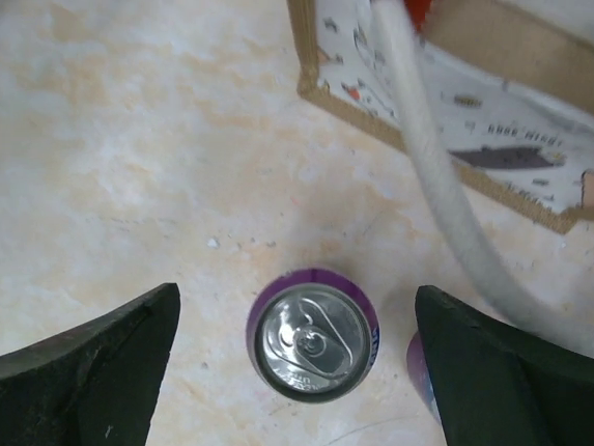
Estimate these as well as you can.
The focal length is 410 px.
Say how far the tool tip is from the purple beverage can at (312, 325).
1.5 inches
